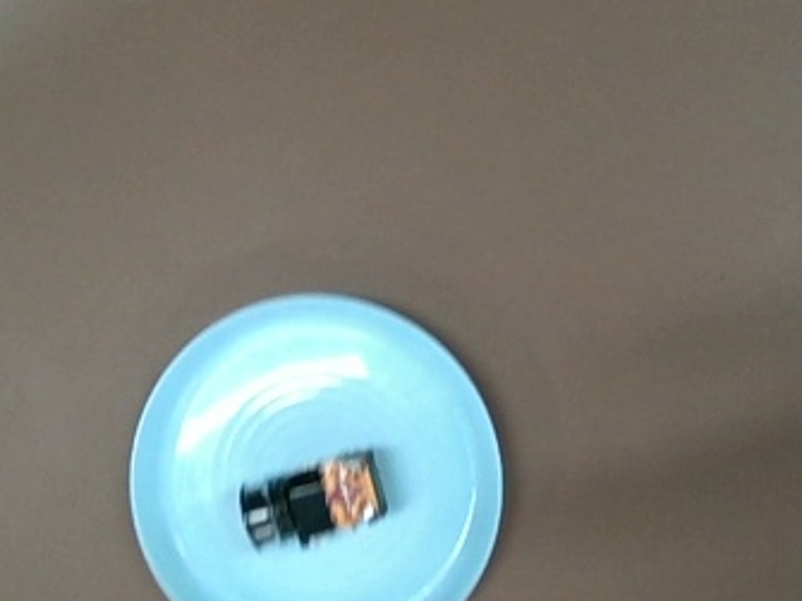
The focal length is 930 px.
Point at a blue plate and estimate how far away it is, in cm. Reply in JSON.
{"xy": [302, 381], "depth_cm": 46.8}
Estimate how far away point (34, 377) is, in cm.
48.3
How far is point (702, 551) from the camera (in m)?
0.461
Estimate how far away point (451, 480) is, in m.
0.464
